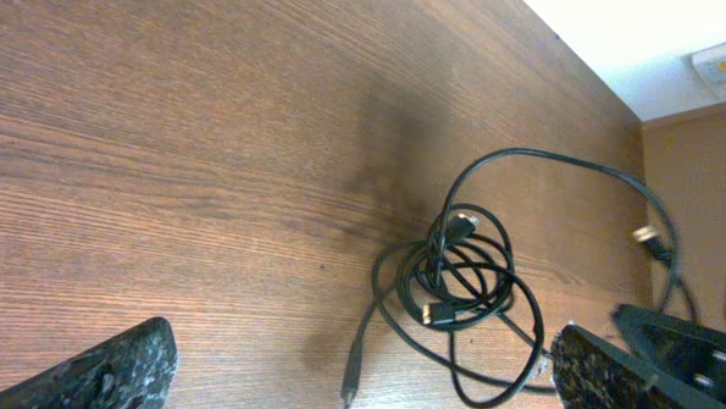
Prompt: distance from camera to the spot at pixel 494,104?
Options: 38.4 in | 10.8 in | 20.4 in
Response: 20.4 in

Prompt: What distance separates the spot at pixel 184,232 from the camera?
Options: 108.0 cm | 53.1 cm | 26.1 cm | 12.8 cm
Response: 26.1 cm

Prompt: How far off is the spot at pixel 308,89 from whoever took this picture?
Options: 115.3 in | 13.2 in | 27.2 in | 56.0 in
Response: 13.2 in

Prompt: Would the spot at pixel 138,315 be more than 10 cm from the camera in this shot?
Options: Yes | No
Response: Yes

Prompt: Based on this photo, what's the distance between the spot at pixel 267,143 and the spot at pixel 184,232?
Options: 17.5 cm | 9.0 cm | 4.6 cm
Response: 9.0 cm

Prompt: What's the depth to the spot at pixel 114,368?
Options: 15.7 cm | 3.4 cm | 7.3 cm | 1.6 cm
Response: 7.3 cm

